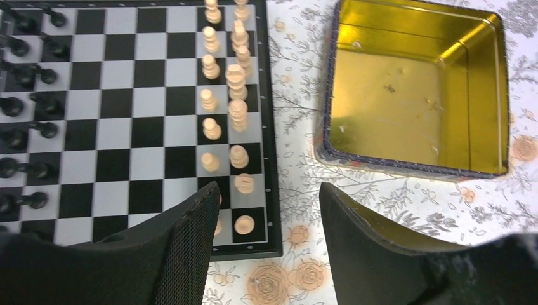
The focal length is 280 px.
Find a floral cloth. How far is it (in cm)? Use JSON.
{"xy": [467, 212], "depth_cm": 28.8}
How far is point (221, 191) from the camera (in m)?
0.262
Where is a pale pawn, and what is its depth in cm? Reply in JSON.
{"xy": [210, 103], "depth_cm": 26.6}
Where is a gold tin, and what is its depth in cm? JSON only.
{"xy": [413, 120], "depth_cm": 30.2}
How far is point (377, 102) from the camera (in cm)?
30.5
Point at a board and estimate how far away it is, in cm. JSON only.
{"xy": [129, 144], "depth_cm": 26.6}
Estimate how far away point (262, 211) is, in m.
0.261
